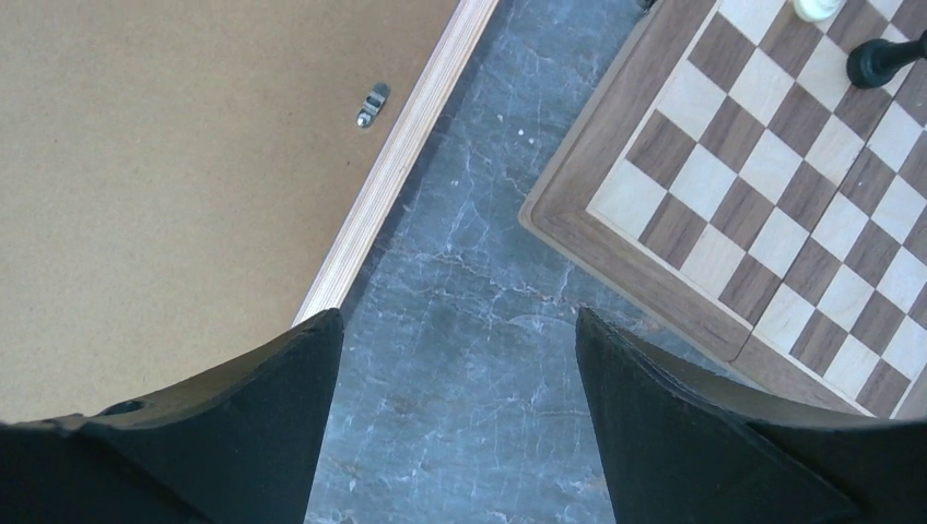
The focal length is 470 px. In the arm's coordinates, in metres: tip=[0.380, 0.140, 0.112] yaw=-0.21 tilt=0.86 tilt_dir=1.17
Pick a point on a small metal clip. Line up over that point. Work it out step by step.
Small metal clip: pixel (377, 95)
Spot straight below the gripper: (418, 287)
Gap right in the picture ≈ -0.021 m
Gap up in the picture ≈ 0.095 m
Picture right, in the arm's axes = (cos(yaw), sin(yaw)) = (cos(-0.21), sin(-0.21)) = (0.978, -0.208)
Picture up, in the arm's axes = (-sin(yaw), cos(yaw)) = (0.208, 0.978)
Move = gap right * picture right + gap up * picture up = -0.021 * (0.978, -0.208) + 0.095 * (0.208, 0.978) = (-0.001, 0.097) m
New position = tip + move = (0.380, 0.140) + (-0.001, 0.097) = (0.379, 0.237) m
Length of the move = sqrt((-0.001)^2 + 0.097^2) = 0.097 m
Lined up before the move (within 0.02 m)? 0.097 >= 0.02, so no
